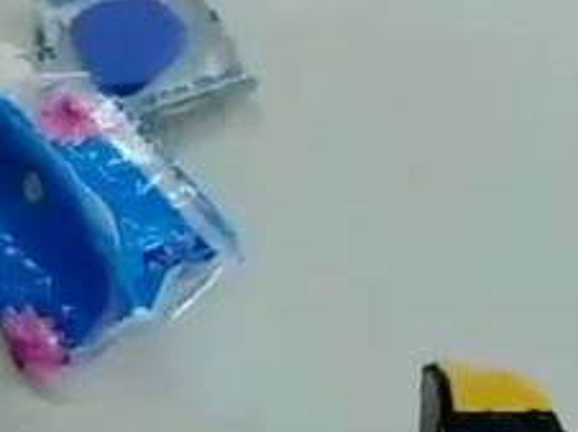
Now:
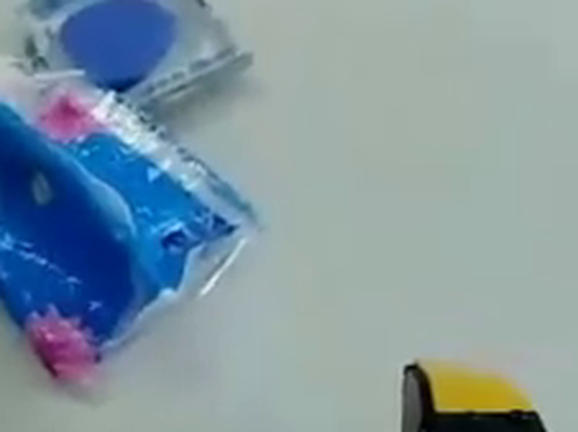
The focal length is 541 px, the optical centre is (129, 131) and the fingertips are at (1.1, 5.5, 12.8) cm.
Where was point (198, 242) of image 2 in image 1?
[178, 262]
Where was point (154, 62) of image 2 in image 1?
[159, 70]
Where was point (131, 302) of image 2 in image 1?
[105, 313]
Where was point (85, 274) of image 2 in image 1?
[64, 277]
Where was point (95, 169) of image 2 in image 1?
[87, 177]
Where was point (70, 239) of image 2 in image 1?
[54, 241]
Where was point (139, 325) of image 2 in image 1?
[110, 337]
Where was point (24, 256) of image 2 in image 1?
[7, 251]
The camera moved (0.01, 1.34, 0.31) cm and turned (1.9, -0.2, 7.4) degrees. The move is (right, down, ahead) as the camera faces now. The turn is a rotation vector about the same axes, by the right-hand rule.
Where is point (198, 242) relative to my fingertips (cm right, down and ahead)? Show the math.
Same point in image 1: (178, 262)
Lens distortion: small
With the camera's turn undone = (178, 262) rotated by (-1.9, 0.2, -7.4) degrees = (198, 274)
Disparity in y = 274 - 242 = 32 px
Pixels from centre = 274 - 131 = 143 px
Depth = (focal length · move down - pixels from centre · move ahead) / disparity = (541 · 1.34 - 143 · 0.31) / 32 = (724.94 - 44.33) / 32 = 680.61 / 32 = 21.3 cm
Right of the camera ≈ 2.8 cm
Down from the camera ≈ 4.5 cm
From the fingertips = (right, down, depth) - fingertips = (2.8, 4.5, 21.3) - (1.1, 5.5, 12.8) = (1.7, -1.0, 8.5) cm
Between the fingers? no
